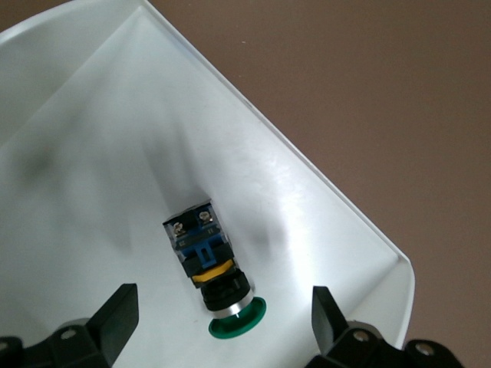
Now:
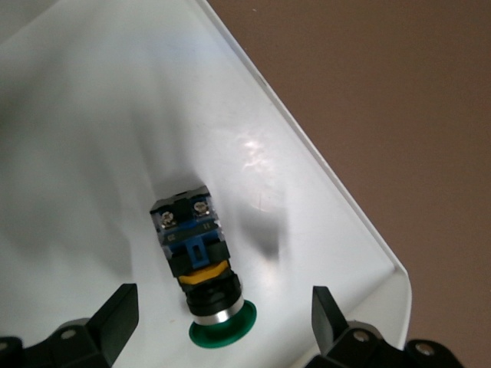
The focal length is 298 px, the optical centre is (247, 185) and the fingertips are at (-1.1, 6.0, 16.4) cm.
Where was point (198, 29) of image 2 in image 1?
[191, 70]
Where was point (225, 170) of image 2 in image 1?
[226, 183]
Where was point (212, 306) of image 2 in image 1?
[223, 300]
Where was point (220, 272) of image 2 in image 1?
[225, 270]
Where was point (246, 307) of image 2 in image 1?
[257, 302]
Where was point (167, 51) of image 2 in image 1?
[167, 92]
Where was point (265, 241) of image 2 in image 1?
[270, 242]
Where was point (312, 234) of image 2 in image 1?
[312, 232]
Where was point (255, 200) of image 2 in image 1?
[256, 206]
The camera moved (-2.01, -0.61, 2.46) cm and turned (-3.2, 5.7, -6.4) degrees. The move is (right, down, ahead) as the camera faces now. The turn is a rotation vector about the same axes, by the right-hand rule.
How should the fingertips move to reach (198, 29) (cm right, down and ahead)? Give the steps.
Same point in image 1: (191, 70)
Lens distortion: small
Corrected for the turn = (191, 70) rotated by (3.2, -5.7, 6.4) degrees = (173, 40)
Parallax in x = 173 - 198 = -25 px
Pixels from centre = 173 - 247 = -74 px
Depth = (focal length × move right - pixels from centre × move ahead) / parallax = (298 × (-2.01) - (-74) × 2.46) / (-25) = (-598.98 - (-182.04)) / (-25) = -416.94 / (-25) = 16.7 cm
Right of the camera = (x - centre x) × depth / focal length = (198 - 247) × 16.7 / 298 = -2.7 cm
Down from the camera = (y - centre y) × depth / focal length = (29 - 185) × 16.7 / 298 = -8.7 cm
Offset = (right, down, depth) - fingertips = (-2.7, -8.7, 16.7) - (-1.1, 6.0, 16.4) = (-1.6, -14.7, 0.3) cm
Between the fingers? no
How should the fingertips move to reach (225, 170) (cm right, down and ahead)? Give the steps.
Same point in image 1: (226, 183)
Lens distortion: small
Corrected for the turn = (226, 183) rotated by (3.2, -5.7, 6.4) degrees = (197, 162)
Parallax in x = 197 - 225 = -28 px
Pixels from centre = 197 - 247 = -50 px
Depth = (focal length × move right - pixels from centre × move ahead) / parallax = (298 × (-2.01) - (-50) × 2.46) / (-28) = (-598.98 - (-123)) / (-28) = -475.98 / (-28) = 17.0 cm
Right of the camera = (x - centre x) × depth / focal length = (225 - 247) × 17.0 / 298 = -1.3 cm
Down from the camera = (y - centre y) × depth / focal length = (170 - 185) × 17.0 / 298 = -0.9 cm
Offset = (right, down, depth) - fingertips = (-1.3, -0.9, 17.0) - (-1.1, 6.0, 16.4) = (-0.2, -6.9, 0.6) cm
Between the fingers? no
